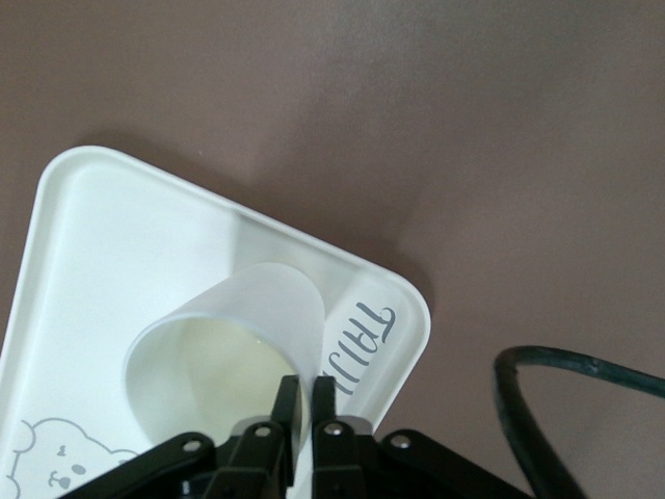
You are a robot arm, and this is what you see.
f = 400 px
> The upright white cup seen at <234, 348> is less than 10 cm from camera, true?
Nope.
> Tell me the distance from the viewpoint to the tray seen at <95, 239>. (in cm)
22.1 cm.
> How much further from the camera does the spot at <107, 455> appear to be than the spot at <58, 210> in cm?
5.4 cm.
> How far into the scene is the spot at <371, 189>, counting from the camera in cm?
21.1 cm.
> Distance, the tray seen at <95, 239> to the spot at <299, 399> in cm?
15.3 cm.
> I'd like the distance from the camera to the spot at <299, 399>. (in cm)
14.7 cm.
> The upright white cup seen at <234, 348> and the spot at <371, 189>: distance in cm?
11.0 cm.
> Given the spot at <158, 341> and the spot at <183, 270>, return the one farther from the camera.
The spot at <183, 270>.
